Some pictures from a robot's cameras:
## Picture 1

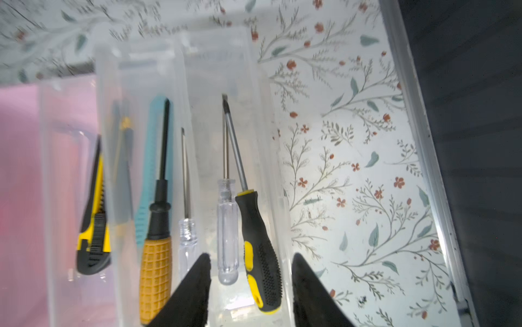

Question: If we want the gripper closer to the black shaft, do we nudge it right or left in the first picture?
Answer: left

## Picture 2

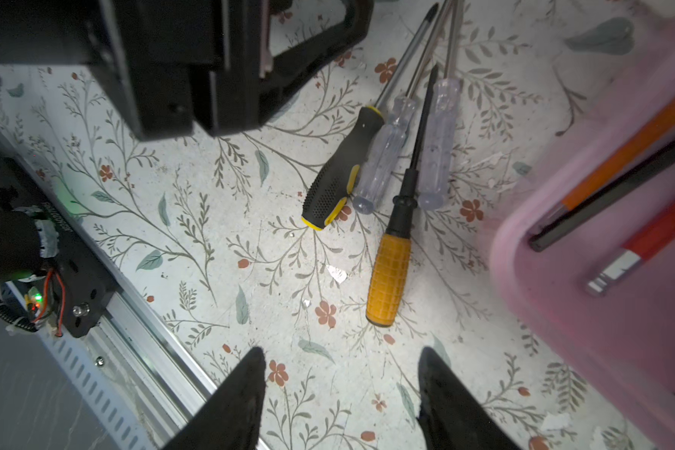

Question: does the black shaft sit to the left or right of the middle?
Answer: right

